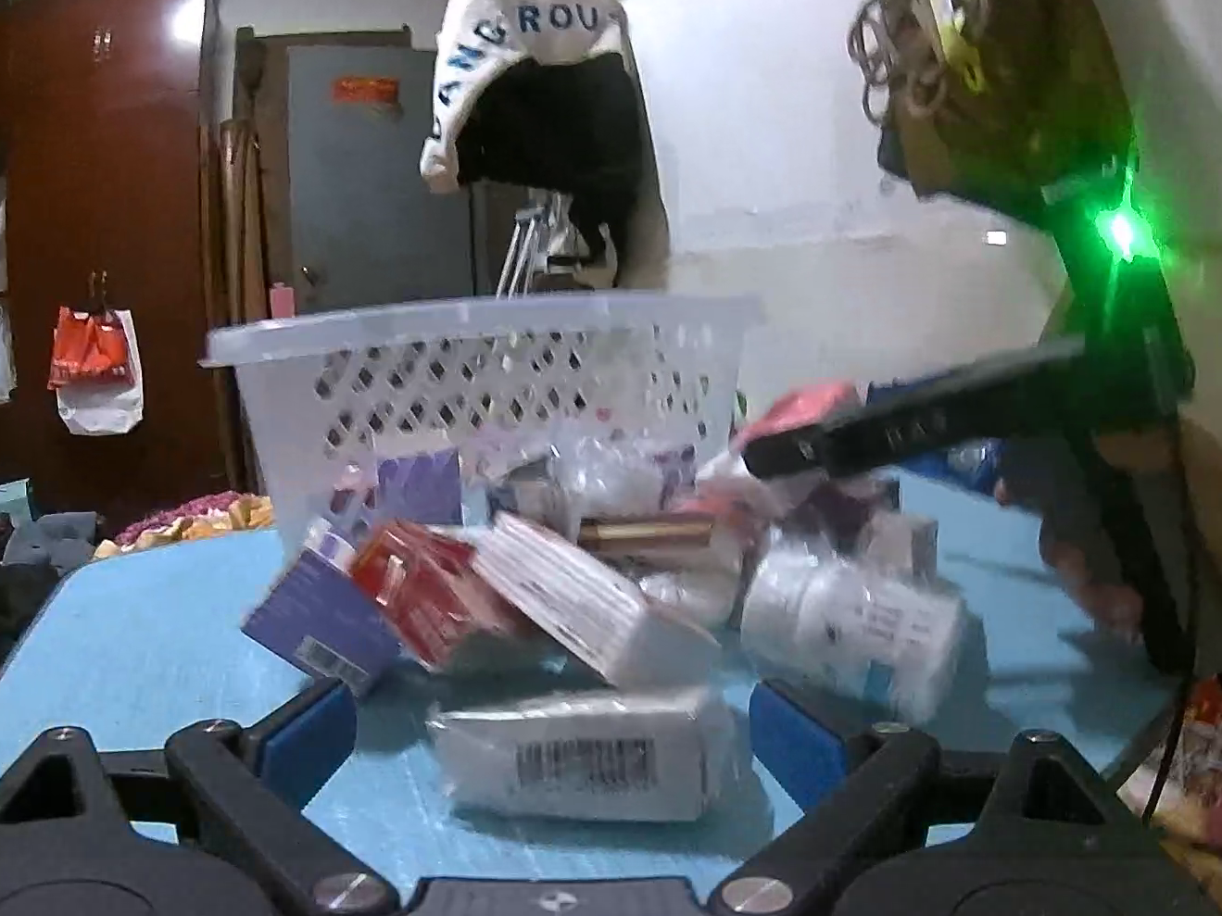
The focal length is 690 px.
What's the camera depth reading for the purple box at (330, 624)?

0.218 meters

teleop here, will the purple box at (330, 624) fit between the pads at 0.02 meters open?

no

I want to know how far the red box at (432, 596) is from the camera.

0.203 meters

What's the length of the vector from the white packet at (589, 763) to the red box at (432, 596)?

0.073 meters

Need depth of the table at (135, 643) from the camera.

0.275 meters

